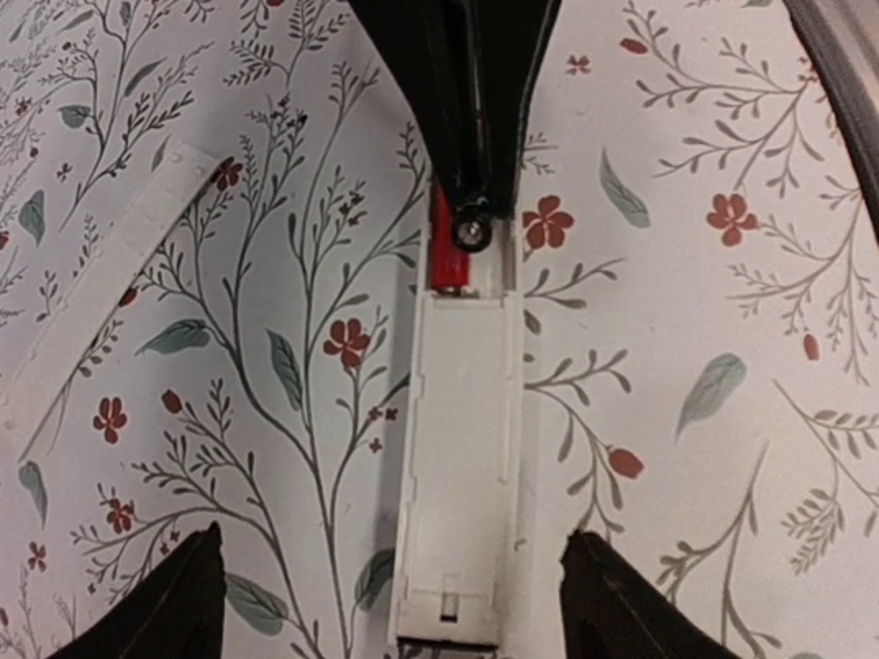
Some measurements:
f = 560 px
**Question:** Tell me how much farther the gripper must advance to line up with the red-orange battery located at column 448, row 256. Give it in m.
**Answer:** 0.079 m.

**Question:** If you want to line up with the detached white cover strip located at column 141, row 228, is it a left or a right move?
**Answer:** Left.

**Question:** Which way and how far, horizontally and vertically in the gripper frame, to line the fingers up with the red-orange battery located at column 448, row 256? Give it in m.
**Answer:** Right 0.015 m; up 0.026 m.

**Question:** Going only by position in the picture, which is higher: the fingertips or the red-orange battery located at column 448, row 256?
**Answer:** The red-orange battery located at column 448, row 256.

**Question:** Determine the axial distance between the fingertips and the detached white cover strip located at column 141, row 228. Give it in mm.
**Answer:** 136 mm.

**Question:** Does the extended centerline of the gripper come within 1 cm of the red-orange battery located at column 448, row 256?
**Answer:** No.

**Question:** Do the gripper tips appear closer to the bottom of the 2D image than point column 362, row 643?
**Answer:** No.

